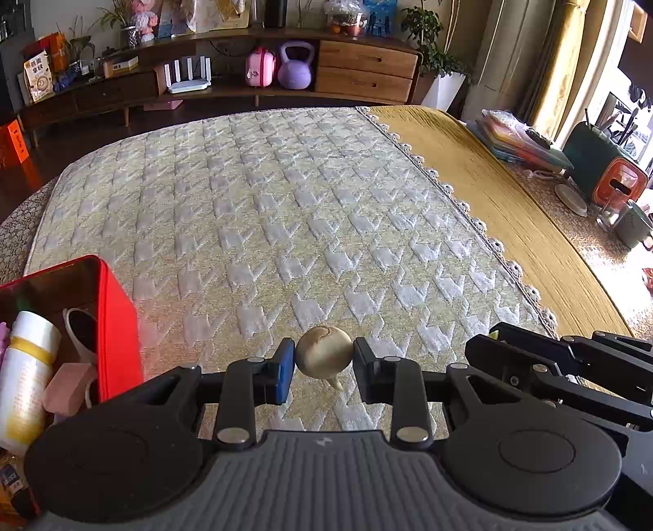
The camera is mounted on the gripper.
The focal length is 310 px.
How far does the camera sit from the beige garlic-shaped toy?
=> 140 mm
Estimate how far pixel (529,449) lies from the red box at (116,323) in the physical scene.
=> 218 mm
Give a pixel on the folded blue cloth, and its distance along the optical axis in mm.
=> I don't see a folded blue cloth.
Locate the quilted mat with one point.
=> (286,213)
